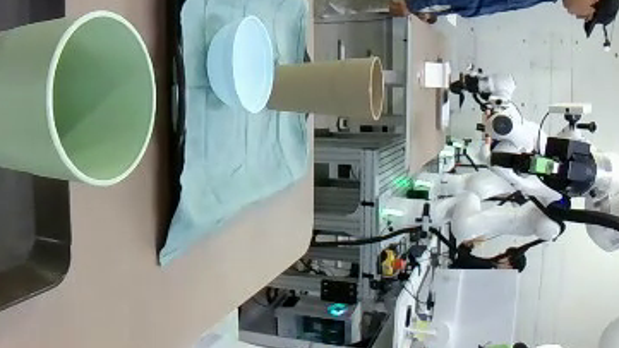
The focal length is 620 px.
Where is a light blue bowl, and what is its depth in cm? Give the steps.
Pixel: (242, 50)
Opposite edges: (240, 19), (240, 108)
Size in the image = 108 - 19 = 89 px
Physical size: about 11.1 cm
Distance from the camera = focal length * physical size / size in the image = 620 * 11.1 / 89 = 77.3 cm
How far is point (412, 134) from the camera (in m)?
2.80
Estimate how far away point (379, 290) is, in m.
3.04
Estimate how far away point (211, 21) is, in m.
0.76
